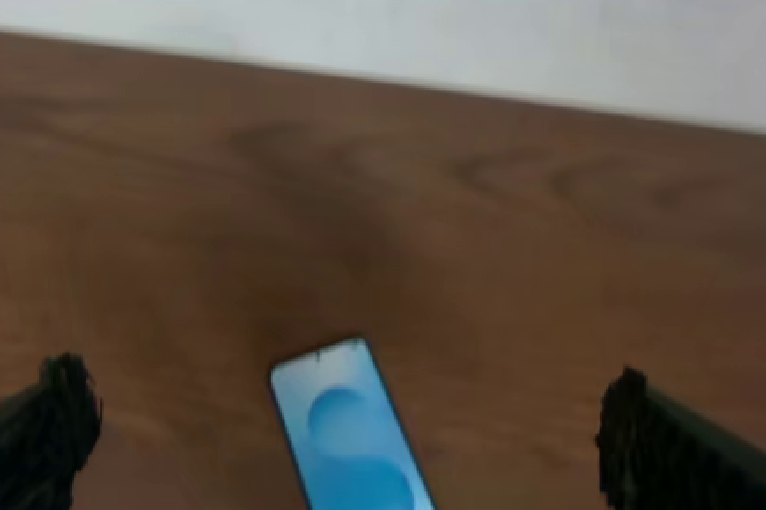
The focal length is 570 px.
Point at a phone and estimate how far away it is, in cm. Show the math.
Location: (361, 477)
Edge pixels: (298, 465), (400, 427)
Span in pixels = √((400 − 298)² + (465 − 427)²) = 109 px
True span ≈ 7.2 cm
Depth = focal length × true span / span in pixels = 570 × 7.2 / 109 = 37.7 cm
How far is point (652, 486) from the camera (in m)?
0.081
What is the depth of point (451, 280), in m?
0.460
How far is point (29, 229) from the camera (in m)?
0.434
